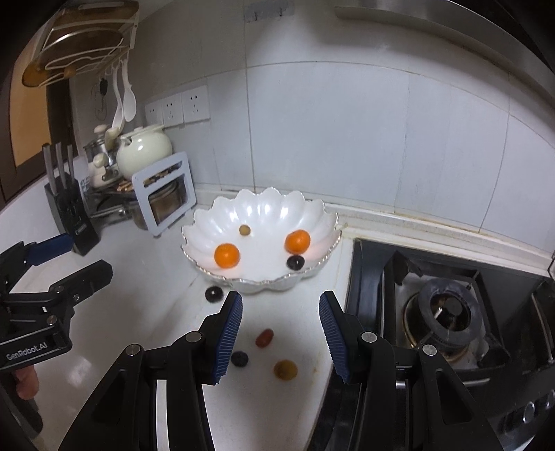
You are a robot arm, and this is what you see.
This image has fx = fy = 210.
sensor-to-surface at (417, 287) distance - 0.31 m
the surface at (198, 187) / the surface at (292, 239) distance - 0.36 m
sensor-to-surface at (198, 187) distance - 0.58 m
viewer distance to the surface at (116, 277) - 0.35 m
